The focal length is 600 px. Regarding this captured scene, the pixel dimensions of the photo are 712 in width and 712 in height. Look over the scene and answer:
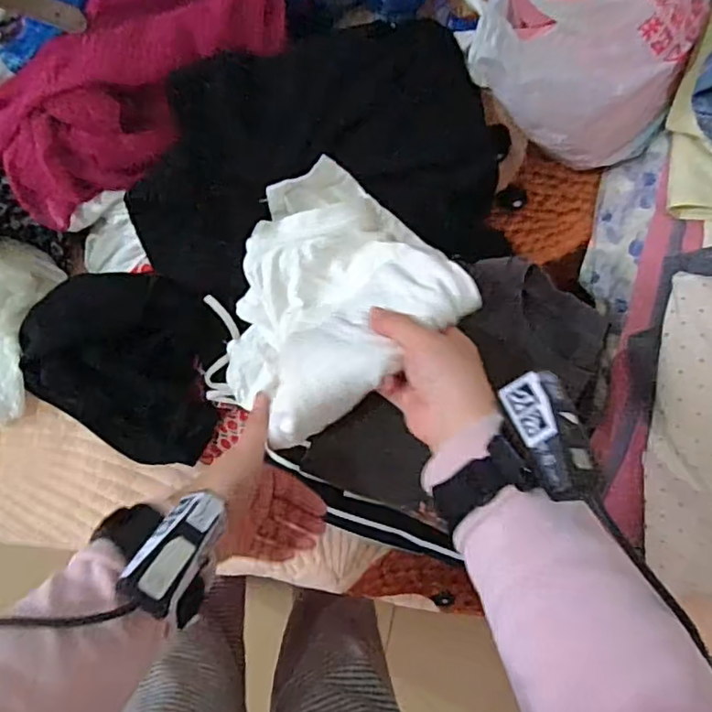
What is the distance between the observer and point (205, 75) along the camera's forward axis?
495mm

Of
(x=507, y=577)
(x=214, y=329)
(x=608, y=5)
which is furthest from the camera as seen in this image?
(x=214, y=329)

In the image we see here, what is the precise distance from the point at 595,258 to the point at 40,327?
544 mm

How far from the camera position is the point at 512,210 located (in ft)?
2.101

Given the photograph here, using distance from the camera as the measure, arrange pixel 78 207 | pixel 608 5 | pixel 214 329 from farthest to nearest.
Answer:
pixel 214 329 > pixel 78 207 > pixel 608 5

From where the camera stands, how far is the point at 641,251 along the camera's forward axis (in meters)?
0.598

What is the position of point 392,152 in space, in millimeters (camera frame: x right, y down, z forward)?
(34, -190, 561)

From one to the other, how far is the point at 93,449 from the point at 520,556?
455 millimetres

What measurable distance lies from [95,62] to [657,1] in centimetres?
45.8

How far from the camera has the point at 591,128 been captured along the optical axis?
56.2 cm

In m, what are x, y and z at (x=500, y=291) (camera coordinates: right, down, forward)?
(0.121, -0.054, 0.504)

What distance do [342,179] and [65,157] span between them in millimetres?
231

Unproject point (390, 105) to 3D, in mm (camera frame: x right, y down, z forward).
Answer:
(32, -231, 554)

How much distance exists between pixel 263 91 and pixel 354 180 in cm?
10.6

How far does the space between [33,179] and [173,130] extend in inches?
4.91

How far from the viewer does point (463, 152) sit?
60.6 cm

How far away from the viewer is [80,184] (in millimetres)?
511

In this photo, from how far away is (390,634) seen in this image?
1.166 meters

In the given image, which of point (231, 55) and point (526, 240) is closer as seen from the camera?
point (231, 55)

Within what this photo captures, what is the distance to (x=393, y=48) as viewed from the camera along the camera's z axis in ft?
1.800

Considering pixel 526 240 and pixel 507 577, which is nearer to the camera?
pixel 507 577

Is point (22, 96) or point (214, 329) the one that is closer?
point (22, 96)

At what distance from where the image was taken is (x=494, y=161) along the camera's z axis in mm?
625
